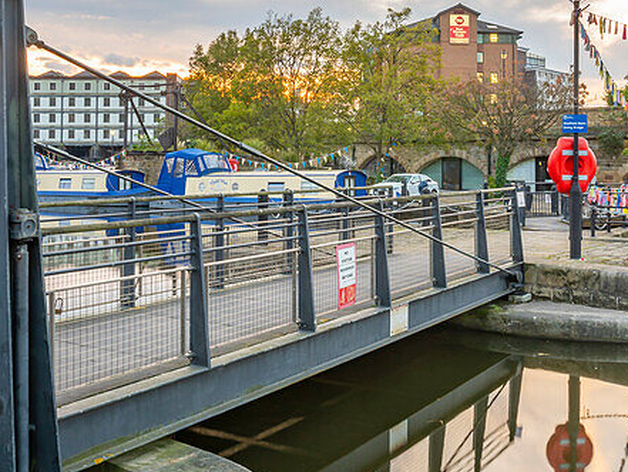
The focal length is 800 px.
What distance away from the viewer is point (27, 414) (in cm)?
479

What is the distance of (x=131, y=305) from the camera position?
22.2 ft

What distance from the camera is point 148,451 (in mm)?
5806

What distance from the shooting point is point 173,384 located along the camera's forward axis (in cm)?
590

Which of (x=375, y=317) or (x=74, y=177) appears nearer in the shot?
(x=375, y=317)

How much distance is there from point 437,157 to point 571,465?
40.9 metres

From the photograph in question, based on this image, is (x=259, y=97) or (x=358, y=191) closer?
(x=358, y=191)

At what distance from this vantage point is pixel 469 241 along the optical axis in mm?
11976

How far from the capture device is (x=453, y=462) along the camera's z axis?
25.3 feet

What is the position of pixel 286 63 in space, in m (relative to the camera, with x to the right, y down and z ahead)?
(-1.14, -7.64, 35.67)

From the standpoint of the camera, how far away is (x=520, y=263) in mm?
12198

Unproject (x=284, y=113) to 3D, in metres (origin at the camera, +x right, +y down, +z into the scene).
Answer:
(-1.26, -5.42, 35.58)

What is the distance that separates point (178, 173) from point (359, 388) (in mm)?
12948

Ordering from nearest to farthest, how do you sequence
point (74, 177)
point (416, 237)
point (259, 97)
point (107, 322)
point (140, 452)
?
point (140, 452) → point (107, 322) → point (416, 237) → point (74, 177) → point (259, 97)

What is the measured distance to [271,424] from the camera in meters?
8.48

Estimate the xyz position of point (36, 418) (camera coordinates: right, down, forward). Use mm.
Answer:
(-1618, 1070, 4888)

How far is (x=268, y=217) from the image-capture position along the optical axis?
29.3ft

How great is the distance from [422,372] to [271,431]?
9.25 ft

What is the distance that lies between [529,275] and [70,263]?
22.5ft

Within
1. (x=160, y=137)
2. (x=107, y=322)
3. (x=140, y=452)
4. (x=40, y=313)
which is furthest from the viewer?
(x=160, y=137)

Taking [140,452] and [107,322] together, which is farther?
[107,322]

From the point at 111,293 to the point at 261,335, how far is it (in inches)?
71.3

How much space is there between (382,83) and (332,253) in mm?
29195
